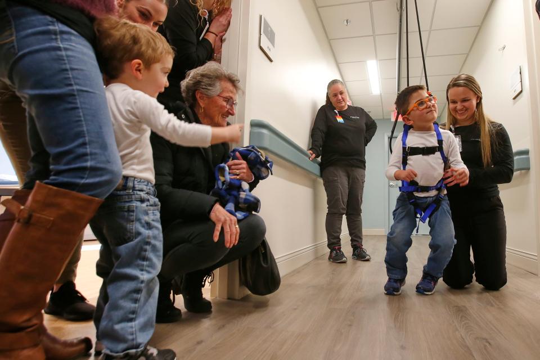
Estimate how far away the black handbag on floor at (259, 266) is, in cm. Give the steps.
Endpoints: (264, 237), (264, 295)
Physical size ≈ 23.1 cm
Size in pixels = 295 − 237 = 58 px
Focal length ≈ 360 px
Distance from the camera = focal length × physical size ÷ size in pixels = 360 × 23.1 ÷ 58 = 143.4 cm
